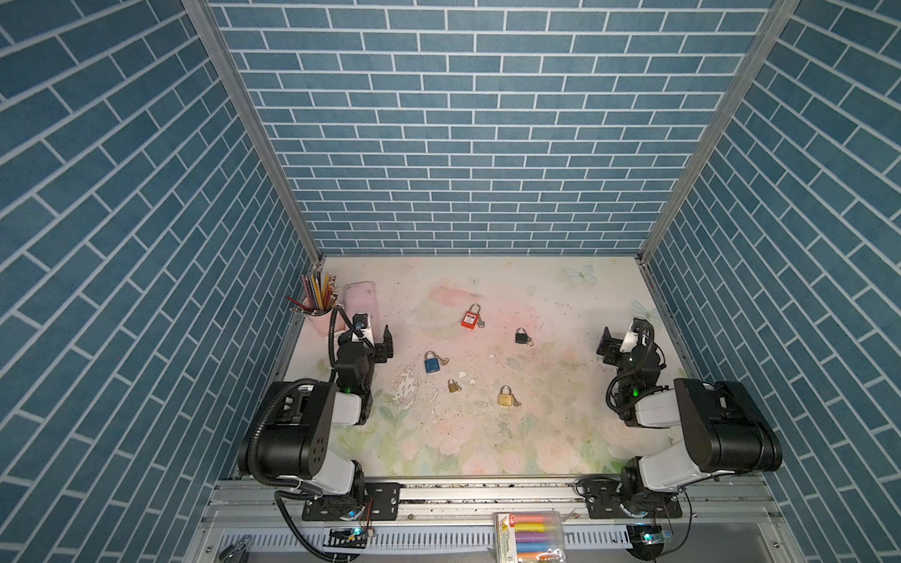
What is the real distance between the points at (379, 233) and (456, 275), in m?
0.307
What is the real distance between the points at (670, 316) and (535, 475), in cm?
69.7
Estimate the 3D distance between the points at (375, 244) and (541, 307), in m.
0.625
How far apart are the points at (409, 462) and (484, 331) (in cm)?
40.7
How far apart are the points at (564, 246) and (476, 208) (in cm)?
36.9
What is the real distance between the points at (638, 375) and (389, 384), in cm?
60.6
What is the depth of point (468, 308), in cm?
108.5
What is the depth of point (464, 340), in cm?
101.9
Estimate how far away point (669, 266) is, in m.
1.120
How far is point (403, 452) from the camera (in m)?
0.807
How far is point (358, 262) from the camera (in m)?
1.234
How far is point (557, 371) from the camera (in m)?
0.941
